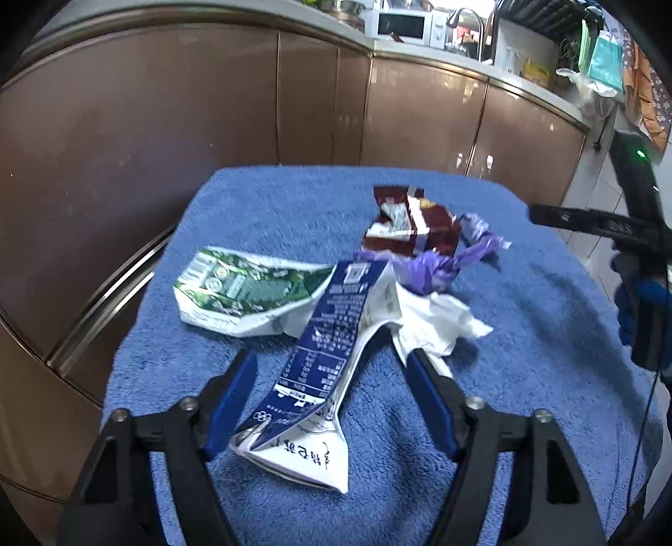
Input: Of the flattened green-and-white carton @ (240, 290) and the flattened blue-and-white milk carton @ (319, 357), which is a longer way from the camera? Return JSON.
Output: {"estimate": "flattened green-and-white carton"}
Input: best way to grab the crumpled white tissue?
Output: Pinch it gently from above.
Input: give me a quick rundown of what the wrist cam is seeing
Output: A table covered with a blue towel holds a small pile of used packaging, including crumpled wrappers and a white tissue. The gripper's two fingers reach in from the bottom, and another black robot arm is at the right. Behind the table are glossy brown kitchen cabinets with a counter, a microwave and a sink faucet.
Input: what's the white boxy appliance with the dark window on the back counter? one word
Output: Microwave
